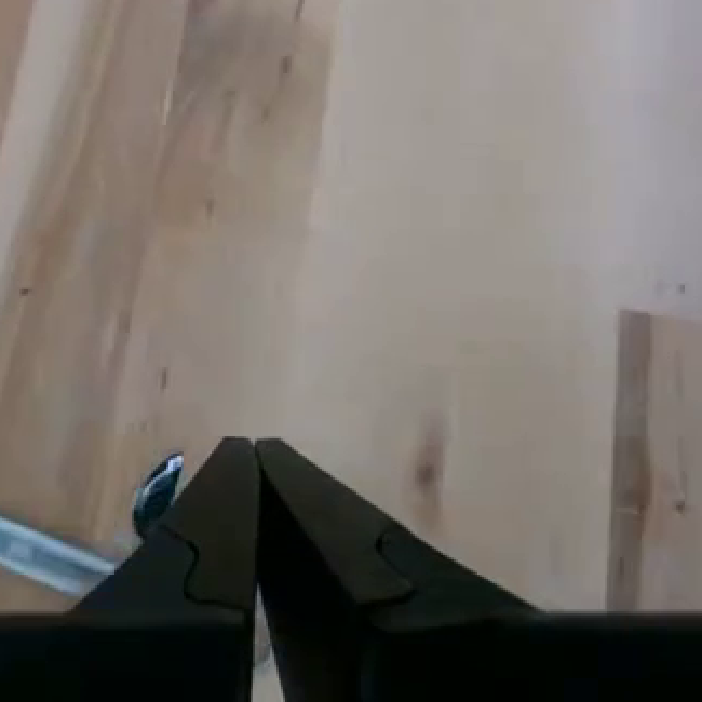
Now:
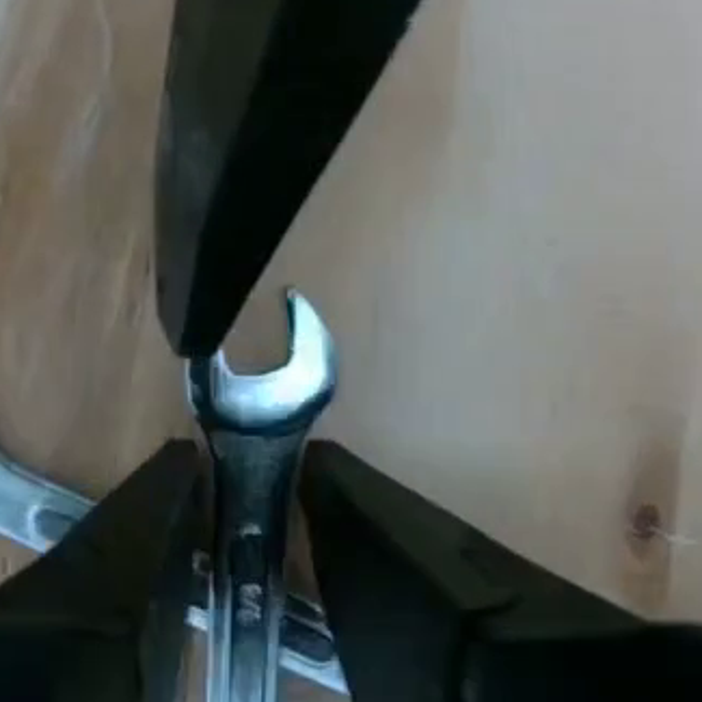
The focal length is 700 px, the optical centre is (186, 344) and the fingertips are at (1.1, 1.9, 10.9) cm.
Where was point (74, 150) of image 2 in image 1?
[82, 253]
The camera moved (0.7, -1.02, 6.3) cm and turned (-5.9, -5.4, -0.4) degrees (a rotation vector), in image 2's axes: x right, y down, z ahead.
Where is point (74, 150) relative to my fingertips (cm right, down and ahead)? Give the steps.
In image 1: (82, 253)
Lens distortion: small
With the camera's turn undone = (82, 253) rotated by (5.9, 5.4, 0.4) degrees = (148, 179)
Parallax in x = 148 - 74 = 74 px
Pixels from centre = 148 - 186 = -38 px
Depth = (focal length * move right - pixels from centre * move ahead) / parallax = (700 * 0.7 - (-38) * 6.3) / 74 = (490 - (-239.4)) / 74 = 729.4 / 74 = 9.9 cm
Right of the camera = (x - centre x) * depth / focal length = (74 - 186) * 9.9 / 700 = -1.6 cm
Down from the camera = (y - centre y) * depth / focal length = (150 - 344) * 9.9 / 700 = -2.7 cm
From the fingertips = (right, down, depth) - fingertips = (-1.6, -2.7, 9.9) - (1.1, 1.9, 10.9) = (-2.7, -4.6, -1.0) cm
Is that point where the fingertips would close? no
